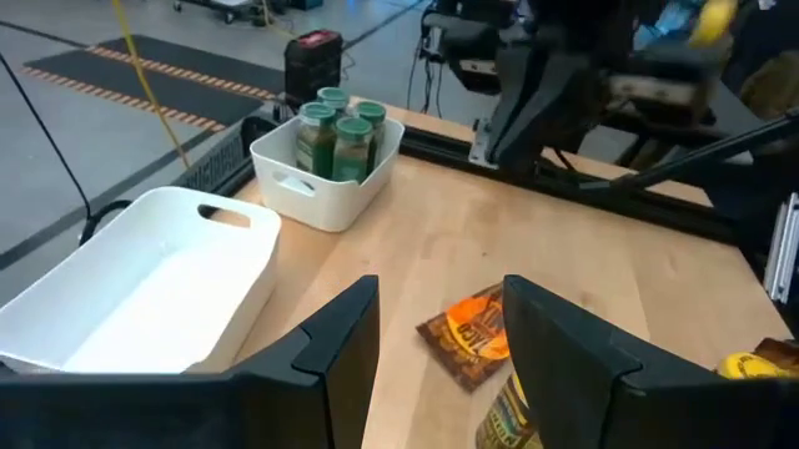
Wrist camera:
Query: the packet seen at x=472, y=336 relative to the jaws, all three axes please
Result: 0.060 metres to the right, 0.187 metres down, 0.252 metres forward
